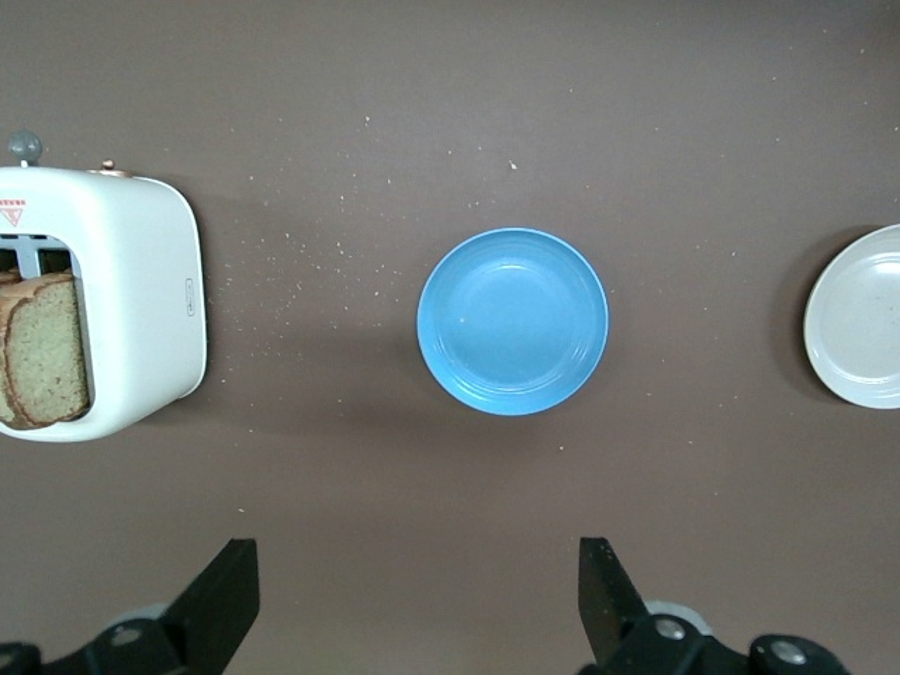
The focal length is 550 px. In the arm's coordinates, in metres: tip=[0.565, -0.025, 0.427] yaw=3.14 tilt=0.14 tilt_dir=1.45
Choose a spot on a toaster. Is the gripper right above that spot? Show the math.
Toaster: pixel (107, 224)
Where the gripper would land: (451, 309)
Gap right in the image ≈ -0.264 m
Gap up in the image ≈ 0.099 m
Image right, in the arm's axes = (cos(yaw), sin(yaw)) = (cos(3.14), sin(3.14)) = (-1.000, 0.002)
Image up, in the arm's axes = (-sin(yaw), cos(yaw)) = (-0.002, -1.000)
Move = gap right · image right + gap up · image up = -0.264 · (-1.000, 0.002) + 0.099 · (-0.002, -1.000) = (0.264, -0.100) m
New position = tip + move = (0.565, -0.025) + (0.264, -0.100) = (0.829, -0.125) m
Length of the move = √(0.264² + (-0.100)²) = 0.282 m
Lined up (within 0.02 m)? 0.282 ≥ 0.02, so no
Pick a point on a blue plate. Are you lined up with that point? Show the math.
Blue plate: pixel (513, 315)
Where the gripper would land: (451, 309)
Gap right in the image ≈ 0.066 m
Gap up in the image ≈ -0.008 m
Image right, in the arm's axes = (cos(yaw), sin(yaw)) = (cos(3.14), sin(3.14)) = (-1.000, 0.002)
Image up, in the arm's axes = (-sin(yaw), cos(yaw)) = (-0.002, -1.000)
Move = gap right · image right + gap up · image up = 0.066 · (-1.000, 0.002) + (-0.008) · (-0.002, -1.000) = (-0.066, 0.008) m
New position = tip + move = (0.565, -0.025) + (-0.066, 0.008) = (0.499, -0.017) m
Length of the move = √((-0.066)² + 0.008²) = 0.066 m
Lined up (within 0.02 m)? 0.066 ≥ 0.02, so no
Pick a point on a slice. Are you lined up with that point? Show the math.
Slice: pixel (42, 357)
Where the gripper would land: (451, 309)
Gap right in the image ≈ -0.295 m
Gap up in the image ≈ 0.005 m, after correcting for the viewing angle (in raw pixels, the point is below the landing spot)
Image right, in the arm's axes = (cos(yaw), sin(yaw)) = (cos(3.14), sin(3.14)) = (-1.000, 0.002)
Image up, in the arm's axes = (-sin(yaw), cos(yaw)) = (-0.002, -1.000)
Move = gap right · image right + gap up · image up = -0.295 · (-1.000, 0.002) + 0.005 · (-0.002, -1.000) = (0.295, -0.006) m
New position = tip + move = (0.565, -0.025) + (0.295, -0.006) = (0.860, -0.031) m
Length of the move = √(0.295² + (-0.006)²) = 0.295 m
Lined up (within 0.02 m)? 0.295 ≥ 0.02, so no
